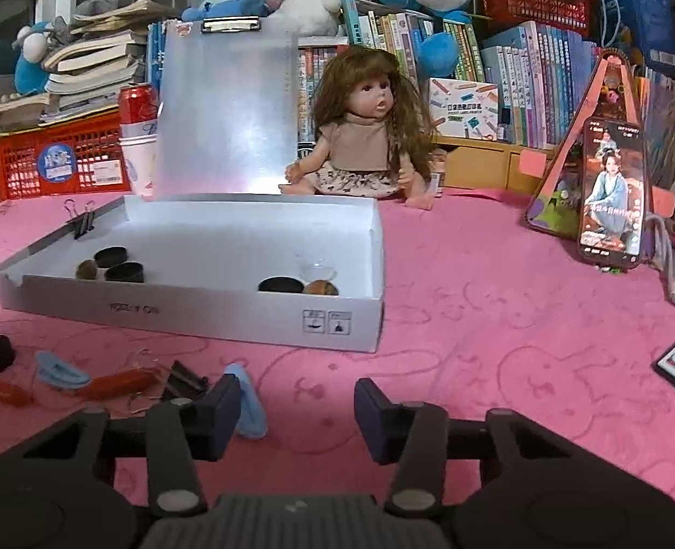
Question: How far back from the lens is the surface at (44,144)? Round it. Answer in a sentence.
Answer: Looking through the camera, the surface at (44,144) is about 60 cm away.

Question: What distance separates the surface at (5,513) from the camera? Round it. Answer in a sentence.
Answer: Along the camera's viewing axis, the surface at (5,513) is 4 cm out.

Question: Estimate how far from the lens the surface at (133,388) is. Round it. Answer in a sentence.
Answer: Along the camera's viewing axis, the surface at (133,388) is 18 cm out.

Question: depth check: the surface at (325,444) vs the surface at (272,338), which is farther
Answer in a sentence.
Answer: Between the surface at (325,444) and the surface at (272,338), the greater distance from the camera belongs to the surface at (272,338).

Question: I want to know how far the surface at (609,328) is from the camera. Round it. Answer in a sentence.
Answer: From the viewpoint of this photo, the surface at (609,328) is 26 cm away.

